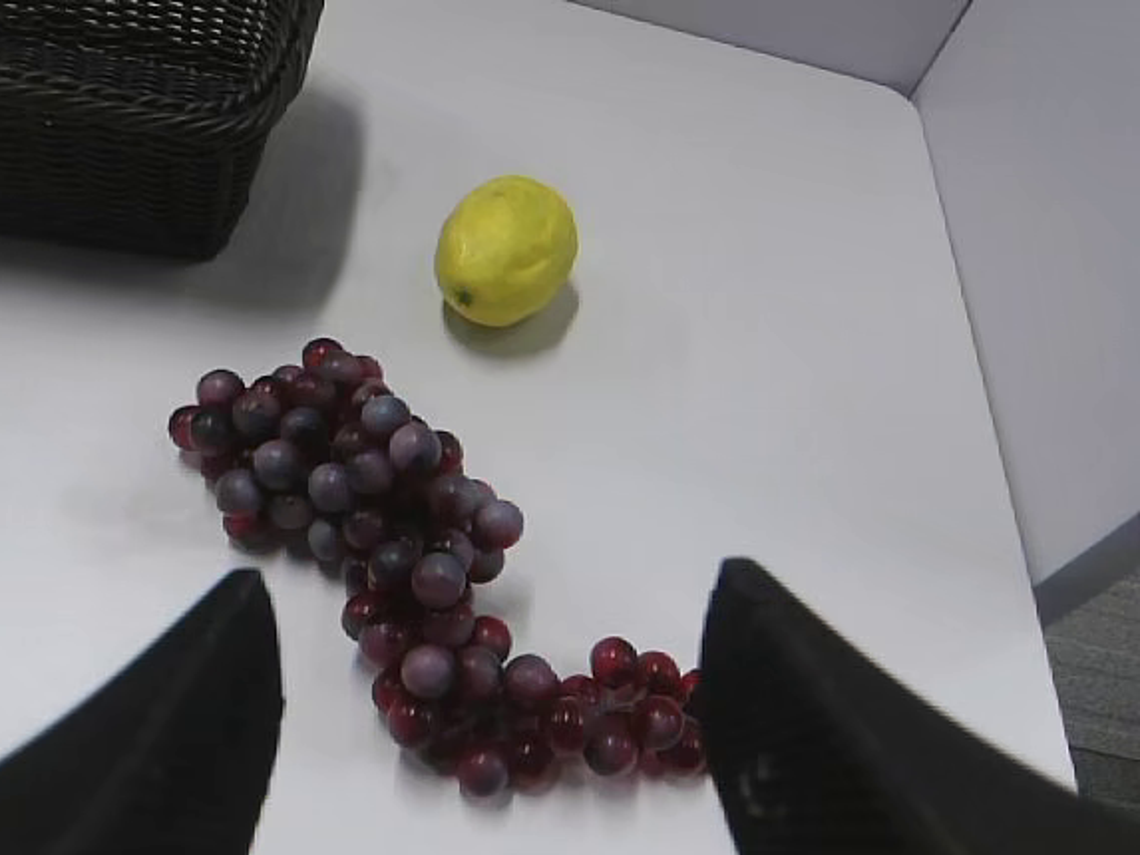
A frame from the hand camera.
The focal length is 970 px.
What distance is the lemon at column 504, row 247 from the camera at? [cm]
40.7cm
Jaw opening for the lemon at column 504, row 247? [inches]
2.2in
